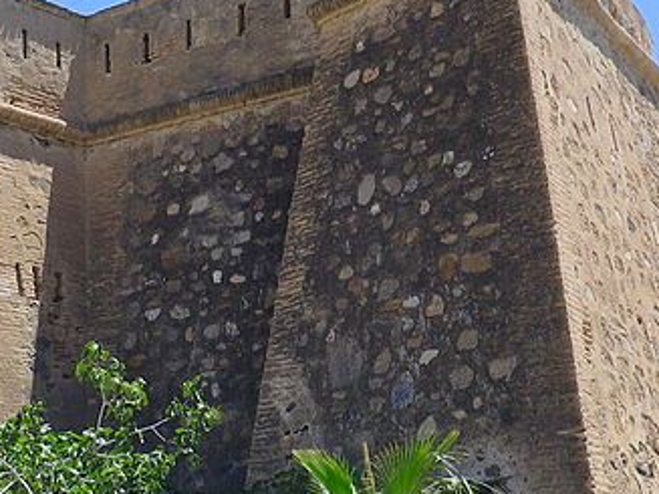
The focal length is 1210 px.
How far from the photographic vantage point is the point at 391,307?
43.1 ft

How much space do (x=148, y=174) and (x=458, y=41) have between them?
5794 millimetres

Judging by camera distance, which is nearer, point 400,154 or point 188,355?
point 400,154

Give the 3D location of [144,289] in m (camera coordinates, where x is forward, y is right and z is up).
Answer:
(17.21, -2.65, -0.60)

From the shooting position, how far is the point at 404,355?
506 inches

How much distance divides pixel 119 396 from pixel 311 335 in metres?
2.54

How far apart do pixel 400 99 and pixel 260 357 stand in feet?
12.7

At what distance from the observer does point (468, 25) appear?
45.2 ft

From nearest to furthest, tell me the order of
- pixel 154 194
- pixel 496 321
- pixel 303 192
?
pixel 496 321 → pixel 303 192 → pixel 154 194

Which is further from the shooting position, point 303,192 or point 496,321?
point 303,192

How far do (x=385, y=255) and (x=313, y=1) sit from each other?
5.00m

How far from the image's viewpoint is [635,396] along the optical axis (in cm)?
1312

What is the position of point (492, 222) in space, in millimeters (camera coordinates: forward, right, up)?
(12709, 1640, 235)

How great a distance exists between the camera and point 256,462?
1367 centimetres

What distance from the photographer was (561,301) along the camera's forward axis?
1196 cm

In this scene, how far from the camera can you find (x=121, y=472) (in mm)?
12503

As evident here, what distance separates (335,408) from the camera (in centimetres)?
1323

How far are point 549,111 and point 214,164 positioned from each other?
5514 mm

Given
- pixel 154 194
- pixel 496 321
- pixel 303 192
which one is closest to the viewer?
pixel 496 321

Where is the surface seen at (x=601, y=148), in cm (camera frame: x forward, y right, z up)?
(1473, 312, 113)

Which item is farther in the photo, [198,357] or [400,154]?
[198,357]

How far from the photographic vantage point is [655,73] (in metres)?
17.9

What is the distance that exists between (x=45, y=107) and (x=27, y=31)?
47.4 inches
